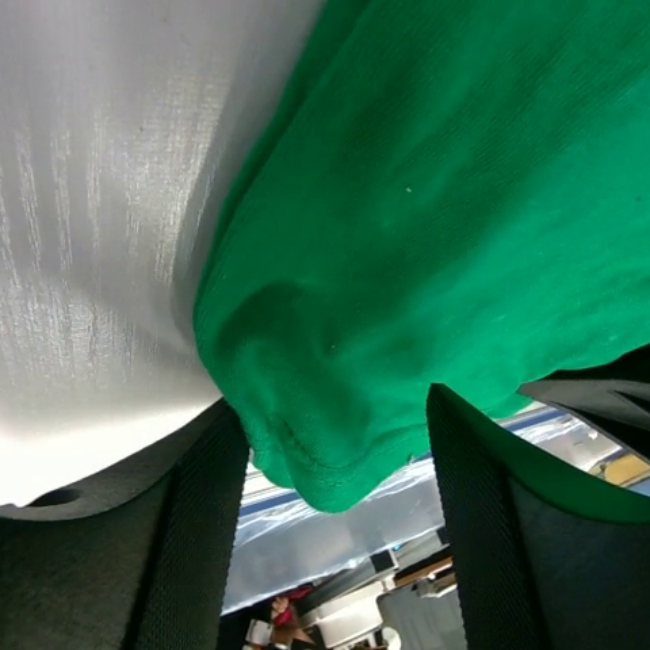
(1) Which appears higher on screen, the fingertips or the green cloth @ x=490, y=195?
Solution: the green cloth @ x=490, y=195
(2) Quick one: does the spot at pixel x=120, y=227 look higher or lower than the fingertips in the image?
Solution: higher
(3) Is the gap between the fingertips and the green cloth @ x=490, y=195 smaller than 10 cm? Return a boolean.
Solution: true
